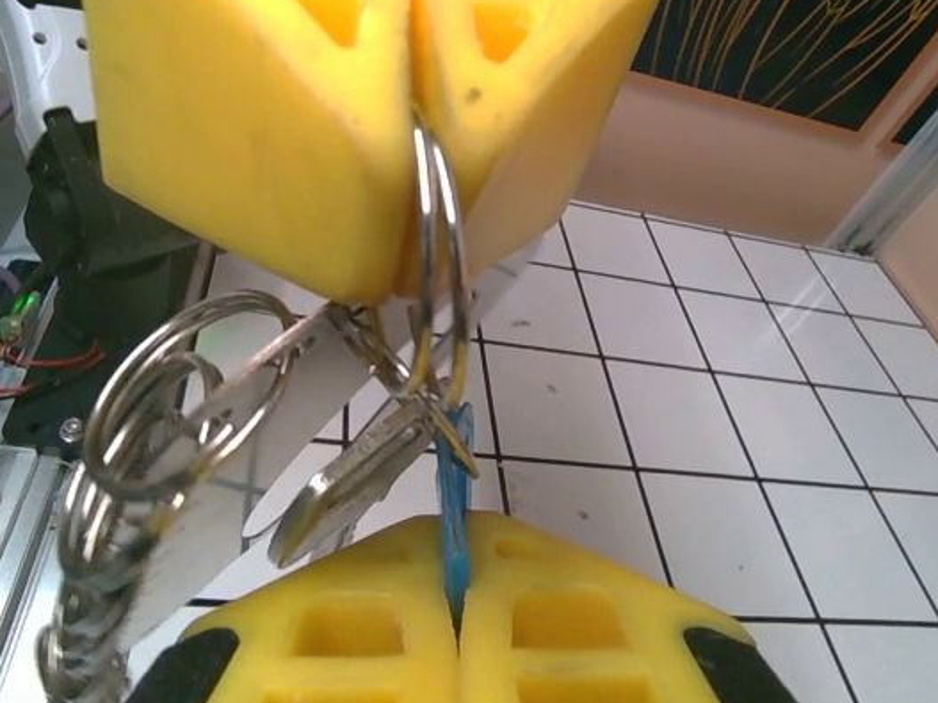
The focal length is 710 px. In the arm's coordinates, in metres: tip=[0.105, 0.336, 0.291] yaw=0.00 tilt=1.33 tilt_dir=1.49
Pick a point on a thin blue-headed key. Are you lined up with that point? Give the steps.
Thin blue-headed key: pixel (452, 529)
Where the gripper would land if lowered straight down: below the image
Error right in the image ≈ -0.006 m
Error up in the image ≈ -0.005 m, ignoring height (the point only appears above the landing spot because of the viewpoint)
Image right, in the arm's axes = (cos(yaw), sin(yaw)) = (cos(0.00), sin(0.00)) = (1.000, 0.000)
Image up, in the arm's axes = (-sin(yaw), cos(yaw)) = (0.000, 1.000)
Move = error right × image right + error up × image up = -0.006 × (1.000, 0.000) + (-0.005) × (0.000, 1.000) = (-0.006, -0.005) m
Target = tip + move = (0.105, 0.336) + (-0.006, -0.005) = (0.099, 0.331) m
Length of the move = √((-0.006)² + (-0.005)²) = 0.008 m
Lined up (within 0.02 m)? 0.008 < 0.02, so yes
